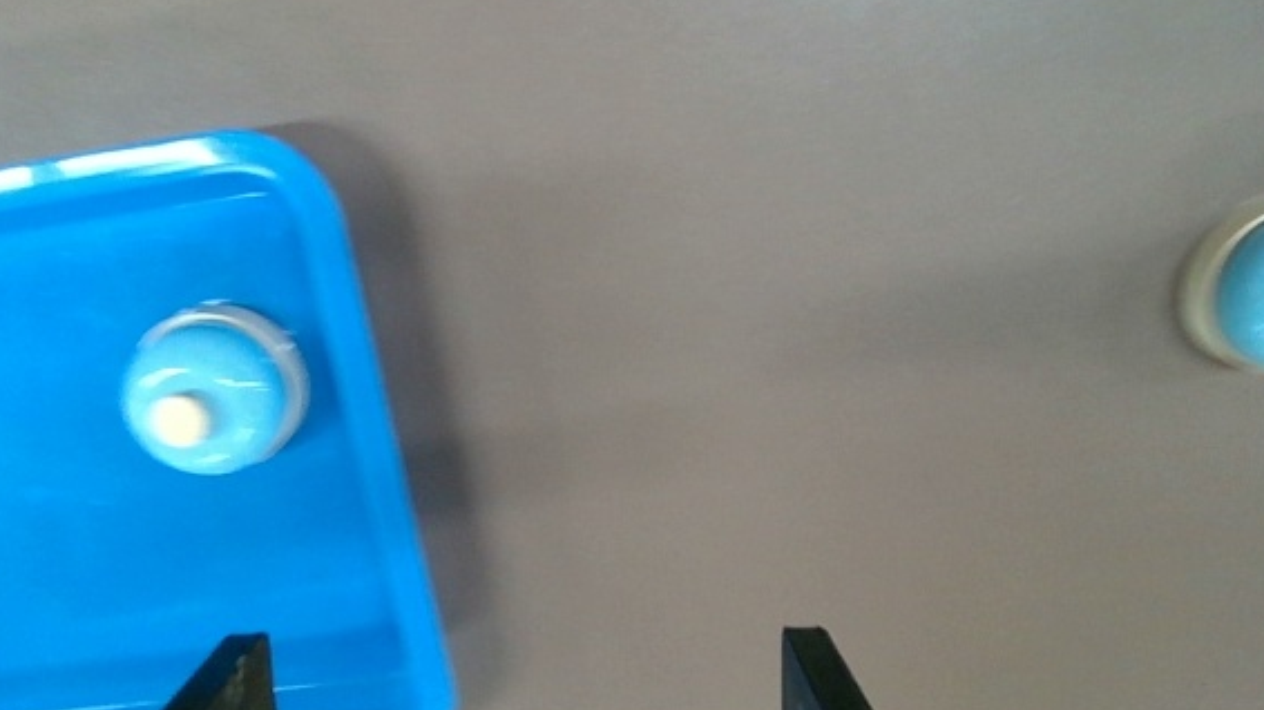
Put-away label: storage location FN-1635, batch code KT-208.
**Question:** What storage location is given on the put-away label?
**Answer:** The storage location is FN-1635.

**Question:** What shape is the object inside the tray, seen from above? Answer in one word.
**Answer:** Round

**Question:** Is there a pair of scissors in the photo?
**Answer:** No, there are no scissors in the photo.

**Question:** How much is the width of the bell at (211, 394) (metres)?
**Answer:** 0.064 meters

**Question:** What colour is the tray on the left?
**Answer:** The tray is blue.

